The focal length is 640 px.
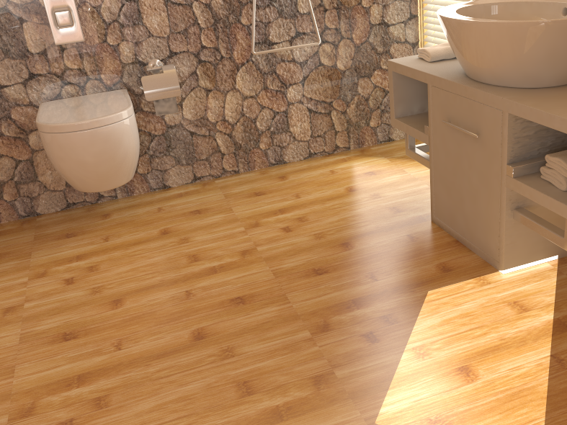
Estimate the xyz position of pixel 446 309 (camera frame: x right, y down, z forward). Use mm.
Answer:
(487, 290, 1880)

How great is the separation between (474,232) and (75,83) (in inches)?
71.2

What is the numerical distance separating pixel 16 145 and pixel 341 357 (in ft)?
6.13

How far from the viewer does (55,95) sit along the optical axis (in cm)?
284

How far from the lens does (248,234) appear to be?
8.36 feet

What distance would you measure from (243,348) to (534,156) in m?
1.03

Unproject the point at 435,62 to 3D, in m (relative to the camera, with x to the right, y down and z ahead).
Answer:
(0.57, -0.56, 2.38)

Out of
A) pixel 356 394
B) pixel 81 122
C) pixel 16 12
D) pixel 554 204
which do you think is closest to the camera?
pixel 356 394

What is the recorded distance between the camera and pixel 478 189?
2059mm

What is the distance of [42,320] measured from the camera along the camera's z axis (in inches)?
83.7

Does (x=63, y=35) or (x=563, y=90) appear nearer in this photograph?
(x=563, y=90)

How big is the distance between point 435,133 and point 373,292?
2.11 ft

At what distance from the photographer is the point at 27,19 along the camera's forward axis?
2706mm

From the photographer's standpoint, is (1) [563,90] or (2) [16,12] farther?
(2) [16,12]

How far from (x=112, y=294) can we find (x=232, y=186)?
39.3 inches

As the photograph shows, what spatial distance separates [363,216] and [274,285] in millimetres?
599

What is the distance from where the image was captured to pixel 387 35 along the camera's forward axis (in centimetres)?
316

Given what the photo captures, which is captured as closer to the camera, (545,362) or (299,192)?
(545,362)

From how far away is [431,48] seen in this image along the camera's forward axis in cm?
241

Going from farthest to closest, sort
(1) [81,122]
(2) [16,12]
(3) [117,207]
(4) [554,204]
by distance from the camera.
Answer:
(3) [117,207], (2) [16,12], (1) [81,122], (4) [554,204]

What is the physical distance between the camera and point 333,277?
214 cm

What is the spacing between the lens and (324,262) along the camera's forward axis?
88.6 inches

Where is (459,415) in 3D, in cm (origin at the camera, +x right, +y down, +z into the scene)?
(41, 48, 147)
